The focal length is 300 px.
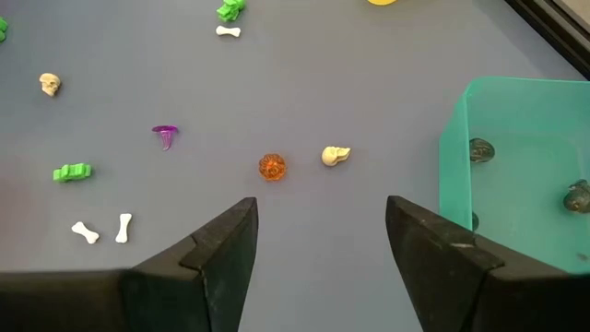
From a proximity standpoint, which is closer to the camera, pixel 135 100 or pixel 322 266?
pixel 322 266

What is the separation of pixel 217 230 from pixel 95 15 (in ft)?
1.26

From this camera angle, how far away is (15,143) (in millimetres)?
300

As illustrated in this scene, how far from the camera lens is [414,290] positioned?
88 millimetres

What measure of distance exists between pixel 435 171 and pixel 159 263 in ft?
0.79

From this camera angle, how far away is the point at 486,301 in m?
0.06

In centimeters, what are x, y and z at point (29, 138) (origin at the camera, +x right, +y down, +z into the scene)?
(-26.6, -2.6, 30.0)

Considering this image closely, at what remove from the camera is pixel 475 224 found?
0.23 metres

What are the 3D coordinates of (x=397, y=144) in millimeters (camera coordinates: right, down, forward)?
(91, -18, 263)

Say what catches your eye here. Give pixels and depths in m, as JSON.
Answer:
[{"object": "orange bead-like trinket", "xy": [272, 166], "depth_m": 0.258}, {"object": "green translucent bin", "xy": [516, 157], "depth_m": 0.248}]

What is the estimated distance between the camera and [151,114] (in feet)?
0.97

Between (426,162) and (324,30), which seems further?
(324,30)

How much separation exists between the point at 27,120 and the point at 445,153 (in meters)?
0.41

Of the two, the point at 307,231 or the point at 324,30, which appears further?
the point at 324,30

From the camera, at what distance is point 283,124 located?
279 mm

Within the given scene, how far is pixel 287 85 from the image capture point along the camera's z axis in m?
0.29

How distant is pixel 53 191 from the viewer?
280 millimetres

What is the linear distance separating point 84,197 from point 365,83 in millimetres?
282
